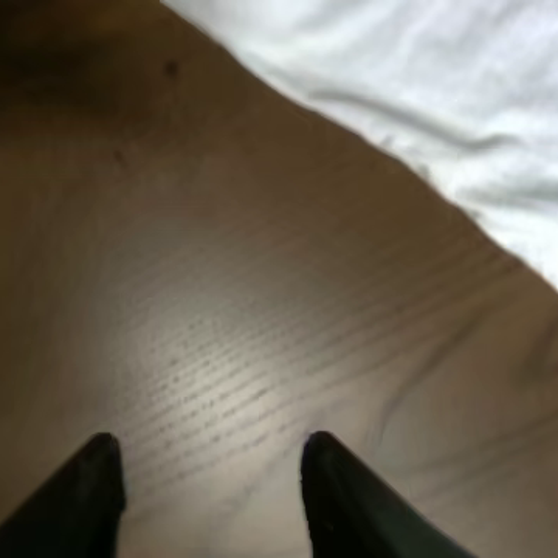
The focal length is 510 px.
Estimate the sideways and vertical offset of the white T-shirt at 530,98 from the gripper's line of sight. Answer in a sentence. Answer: Getting the TCP in line with the white T-shirt at 530,98 takes 13.6 cm right and 4.8 cm up.
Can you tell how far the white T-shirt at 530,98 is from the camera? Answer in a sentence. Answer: From the viewpoint of this photo, the white T-shirt at 530,98 is 21.3 cm away.
